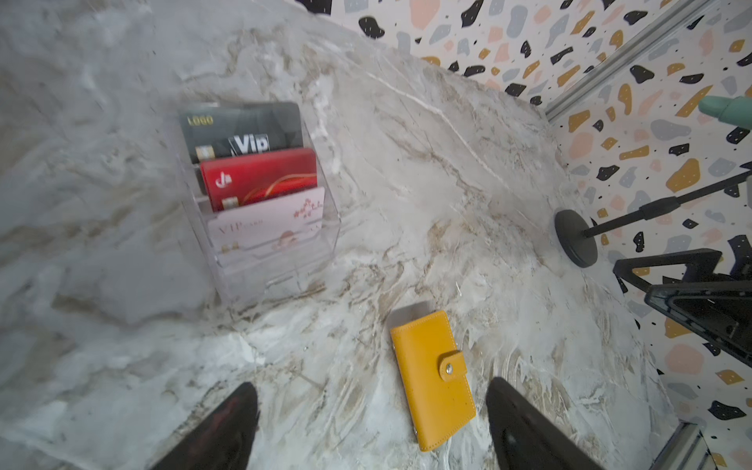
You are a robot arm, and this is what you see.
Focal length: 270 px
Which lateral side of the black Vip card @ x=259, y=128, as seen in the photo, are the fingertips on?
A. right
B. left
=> A.
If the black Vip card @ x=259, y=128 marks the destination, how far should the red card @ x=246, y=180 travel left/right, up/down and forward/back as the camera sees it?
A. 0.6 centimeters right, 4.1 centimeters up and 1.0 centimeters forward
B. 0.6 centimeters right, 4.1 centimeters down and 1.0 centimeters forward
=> A.
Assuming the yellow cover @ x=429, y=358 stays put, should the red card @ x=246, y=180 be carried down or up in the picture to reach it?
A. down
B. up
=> A.
